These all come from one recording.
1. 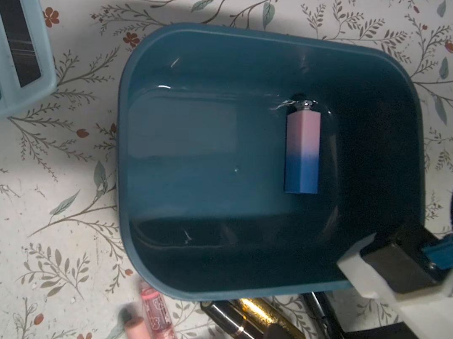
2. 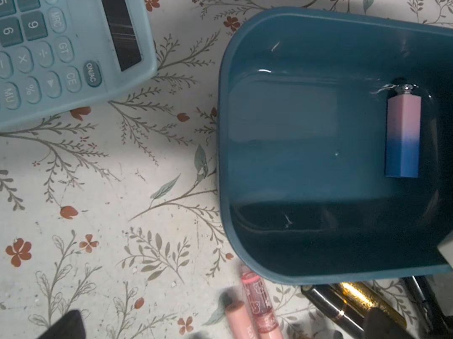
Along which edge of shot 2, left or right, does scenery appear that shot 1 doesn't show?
left
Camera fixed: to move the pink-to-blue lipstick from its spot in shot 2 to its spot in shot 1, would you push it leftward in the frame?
yes
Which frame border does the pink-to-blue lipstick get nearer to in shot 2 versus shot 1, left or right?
right
